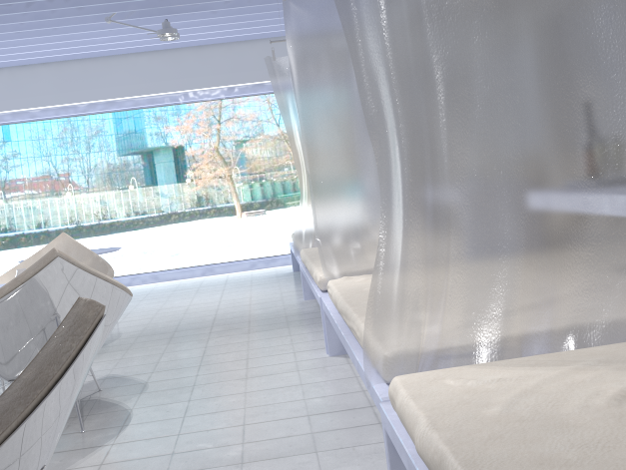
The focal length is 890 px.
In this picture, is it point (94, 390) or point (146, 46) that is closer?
point (94, 390)

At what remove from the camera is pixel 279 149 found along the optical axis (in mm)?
11259

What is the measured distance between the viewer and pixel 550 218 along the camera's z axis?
7.74 ft

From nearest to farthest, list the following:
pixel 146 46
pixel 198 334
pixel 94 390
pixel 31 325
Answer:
1. pixel 31 325
2. pixel 94 390
3. pixel 198 334
4. pixel 146 46

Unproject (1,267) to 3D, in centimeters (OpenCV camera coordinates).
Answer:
(-387, 41, 1112)

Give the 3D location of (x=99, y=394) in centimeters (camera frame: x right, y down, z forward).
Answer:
(-103, 77, 432)

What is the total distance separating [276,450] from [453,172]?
1255 millimetres

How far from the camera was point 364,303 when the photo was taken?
3451 mm

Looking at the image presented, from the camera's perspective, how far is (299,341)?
16.5 ft

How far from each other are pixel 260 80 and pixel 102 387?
5535 millimetres

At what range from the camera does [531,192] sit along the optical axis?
2325mm

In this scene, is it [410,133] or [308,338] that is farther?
[308,338]

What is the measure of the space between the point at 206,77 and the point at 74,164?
8.65 feet

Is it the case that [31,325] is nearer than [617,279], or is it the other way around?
[617,279]

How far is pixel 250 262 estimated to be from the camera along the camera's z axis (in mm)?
9674

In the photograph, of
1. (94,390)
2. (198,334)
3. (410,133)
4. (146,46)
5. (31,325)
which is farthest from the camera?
(146,46)

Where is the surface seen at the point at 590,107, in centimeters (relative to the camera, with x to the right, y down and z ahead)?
(75, -34, 235)

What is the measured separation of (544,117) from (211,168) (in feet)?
29.8

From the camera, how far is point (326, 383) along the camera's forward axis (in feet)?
12.9

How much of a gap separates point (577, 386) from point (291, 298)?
513 centimetres

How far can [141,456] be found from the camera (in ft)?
10.5

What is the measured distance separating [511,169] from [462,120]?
0.18 metres

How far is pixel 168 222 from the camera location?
11.2 m
